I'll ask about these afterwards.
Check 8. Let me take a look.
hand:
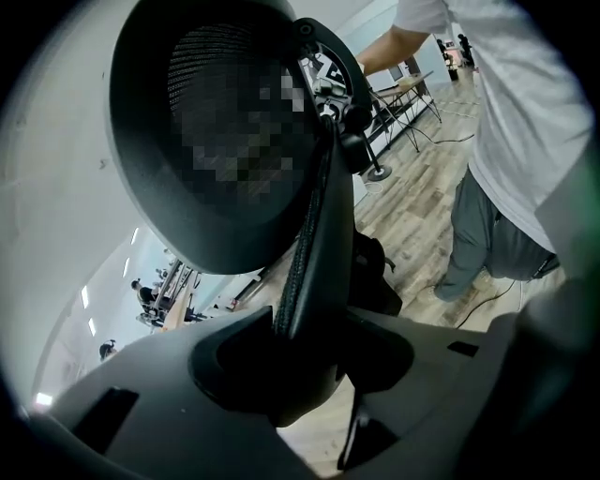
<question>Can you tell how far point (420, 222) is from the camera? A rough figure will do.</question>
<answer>1.2 metres</answer>
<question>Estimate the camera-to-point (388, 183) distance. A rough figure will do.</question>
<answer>1.7 metres</answer>
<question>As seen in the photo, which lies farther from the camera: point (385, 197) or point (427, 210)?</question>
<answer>point (385, 197)</answer>
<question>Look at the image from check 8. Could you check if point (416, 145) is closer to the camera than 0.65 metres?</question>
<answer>no</answer>
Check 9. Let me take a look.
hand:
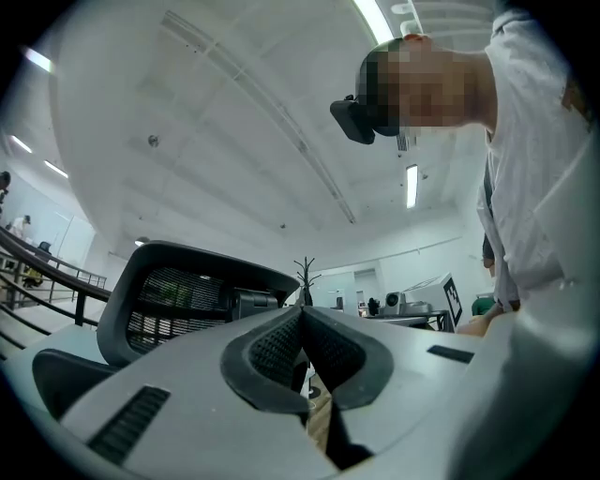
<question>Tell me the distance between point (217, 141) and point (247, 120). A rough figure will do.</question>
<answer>0.6 metres</answer>
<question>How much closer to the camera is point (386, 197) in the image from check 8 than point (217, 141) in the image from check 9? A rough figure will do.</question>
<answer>0.4 metres</answer>
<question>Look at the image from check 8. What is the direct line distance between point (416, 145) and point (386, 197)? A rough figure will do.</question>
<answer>1.1 metres</answer>
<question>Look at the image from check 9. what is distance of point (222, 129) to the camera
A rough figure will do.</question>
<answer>1.8 metres</answer>
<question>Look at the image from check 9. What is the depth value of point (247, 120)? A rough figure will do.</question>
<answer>1.8 metres</answer>
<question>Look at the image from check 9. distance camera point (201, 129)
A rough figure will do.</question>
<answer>1.7 metres</answer>
